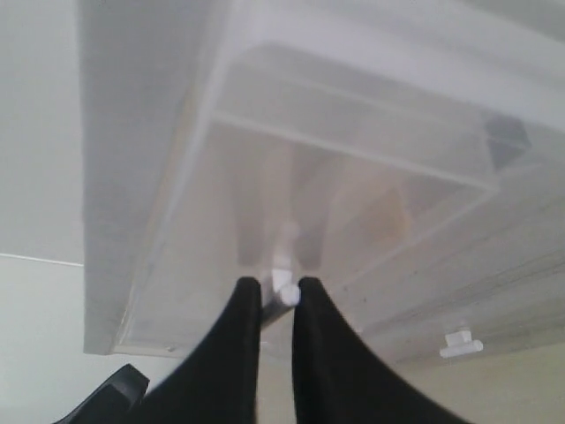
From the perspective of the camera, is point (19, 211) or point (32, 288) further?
point (32, 288)

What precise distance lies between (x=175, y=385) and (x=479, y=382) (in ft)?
0.875

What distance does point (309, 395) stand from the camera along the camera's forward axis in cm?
8.7

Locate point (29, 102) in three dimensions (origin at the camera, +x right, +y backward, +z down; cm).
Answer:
(-26.5, -46.5, -9.4)

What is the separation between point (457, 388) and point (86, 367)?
658 millimetres

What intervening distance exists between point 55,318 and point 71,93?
0.471 m

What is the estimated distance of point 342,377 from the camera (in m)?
0.072

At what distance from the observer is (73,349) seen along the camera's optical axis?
74.9 centimetres

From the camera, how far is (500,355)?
0.265 metres

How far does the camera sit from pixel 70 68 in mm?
432

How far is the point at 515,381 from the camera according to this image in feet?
0.831

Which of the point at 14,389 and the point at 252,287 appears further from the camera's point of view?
the point at 14,389

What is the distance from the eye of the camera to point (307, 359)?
3.50 inches

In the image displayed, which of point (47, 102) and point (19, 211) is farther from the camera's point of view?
point (19, 211)

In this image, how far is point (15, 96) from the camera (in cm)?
45.8

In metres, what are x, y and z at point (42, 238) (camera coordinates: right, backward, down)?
(-0.379, -0.700, 0.075)

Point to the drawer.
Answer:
(353, 167)

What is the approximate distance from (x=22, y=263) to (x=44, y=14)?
0.544 metres
